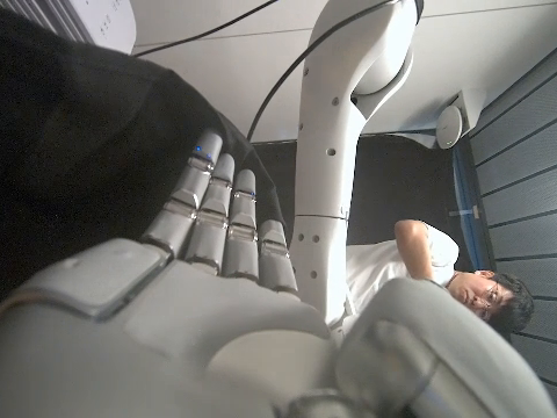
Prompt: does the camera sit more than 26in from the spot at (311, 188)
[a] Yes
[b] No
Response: [b]

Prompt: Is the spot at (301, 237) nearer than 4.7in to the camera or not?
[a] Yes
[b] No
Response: [b]

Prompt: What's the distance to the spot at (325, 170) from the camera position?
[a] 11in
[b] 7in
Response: [a]

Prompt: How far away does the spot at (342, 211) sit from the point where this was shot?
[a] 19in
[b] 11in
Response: [b]

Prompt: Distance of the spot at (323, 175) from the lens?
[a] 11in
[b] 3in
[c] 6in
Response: [a]

